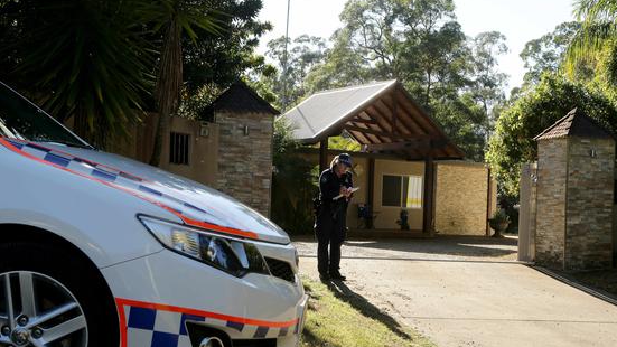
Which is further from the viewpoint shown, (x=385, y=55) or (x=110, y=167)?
(x=385, y=55)

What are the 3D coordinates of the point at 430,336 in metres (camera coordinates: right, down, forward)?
(1.18, 1.58, 6.12)

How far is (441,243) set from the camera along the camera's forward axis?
55.2 ft

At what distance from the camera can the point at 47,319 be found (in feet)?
7.92

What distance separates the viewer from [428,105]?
38505 millimetres

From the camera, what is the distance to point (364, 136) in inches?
844

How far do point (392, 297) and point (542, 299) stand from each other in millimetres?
2130

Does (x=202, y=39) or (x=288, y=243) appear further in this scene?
(x=202, y=39)

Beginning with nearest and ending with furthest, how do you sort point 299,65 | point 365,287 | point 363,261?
point 365,287, point 363,261, point 299,65

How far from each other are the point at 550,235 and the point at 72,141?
9.52 m

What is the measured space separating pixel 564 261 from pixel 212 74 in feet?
22.8

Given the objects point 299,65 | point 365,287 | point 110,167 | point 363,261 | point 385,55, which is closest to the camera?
point 110,167

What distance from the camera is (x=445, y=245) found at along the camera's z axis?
16.0m

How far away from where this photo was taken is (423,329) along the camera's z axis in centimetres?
638

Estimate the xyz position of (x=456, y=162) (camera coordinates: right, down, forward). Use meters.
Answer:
(5.35, -0.38, 22.91)

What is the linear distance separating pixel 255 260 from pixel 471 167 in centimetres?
2177

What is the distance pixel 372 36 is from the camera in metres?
41.6

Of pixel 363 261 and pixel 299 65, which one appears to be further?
pixel 299 65

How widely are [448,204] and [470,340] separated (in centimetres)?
1765

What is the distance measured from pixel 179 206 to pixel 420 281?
267 inches

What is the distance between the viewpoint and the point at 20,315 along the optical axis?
2418 millimetres

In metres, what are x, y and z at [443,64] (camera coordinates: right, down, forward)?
(8.42, -6.79, 39.37)

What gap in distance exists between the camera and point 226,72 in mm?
12595
